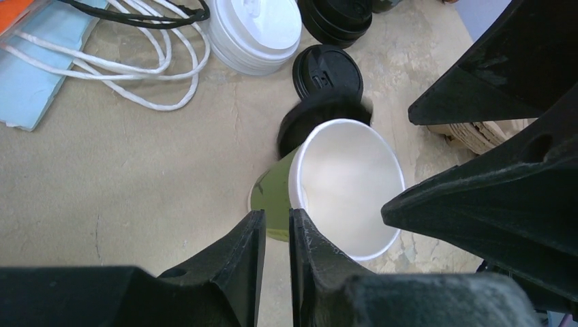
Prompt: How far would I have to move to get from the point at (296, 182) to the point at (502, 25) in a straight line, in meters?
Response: 0.126 meters

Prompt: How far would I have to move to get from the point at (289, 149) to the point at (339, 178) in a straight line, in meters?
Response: 0.067 meters

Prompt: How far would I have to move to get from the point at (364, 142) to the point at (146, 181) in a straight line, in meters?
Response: 0.168 meters

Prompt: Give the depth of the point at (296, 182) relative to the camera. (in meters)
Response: 0.163 meters

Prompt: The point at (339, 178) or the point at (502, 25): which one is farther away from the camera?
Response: the point at (339, 178)

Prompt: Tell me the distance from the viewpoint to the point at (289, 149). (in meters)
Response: 0.282 meters

